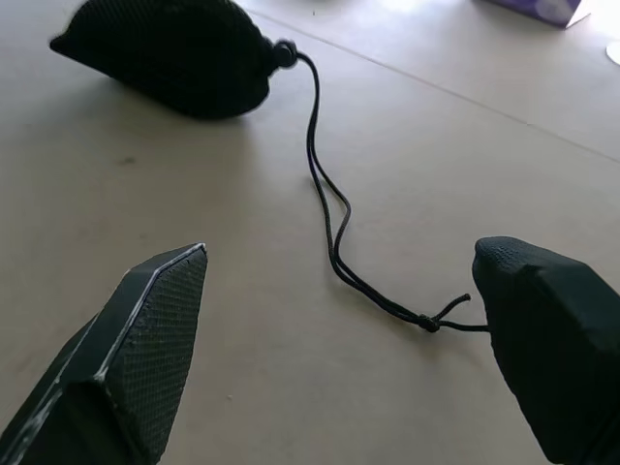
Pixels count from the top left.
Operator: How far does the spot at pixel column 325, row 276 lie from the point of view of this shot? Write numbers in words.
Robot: sixteen centimetres
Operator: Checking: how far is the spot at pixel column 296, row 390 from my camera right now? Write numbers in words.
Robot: thirteen centimetres
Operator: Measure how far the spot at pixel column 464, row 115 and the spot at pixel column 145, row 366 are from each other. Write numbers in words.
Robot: twenty-six centimetres
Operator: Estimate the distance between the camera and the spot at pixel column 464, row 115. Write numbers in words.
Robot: twenty-seven centimetres
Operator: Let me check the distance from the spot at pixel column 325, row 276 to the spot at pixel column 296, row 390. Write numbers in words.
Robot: five centimetres
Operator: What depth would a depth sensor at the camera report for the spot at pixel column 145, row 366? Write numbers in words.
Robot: six centimetres
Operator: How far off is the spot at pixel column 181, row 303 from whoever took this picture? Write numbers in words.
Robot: eight centimetres
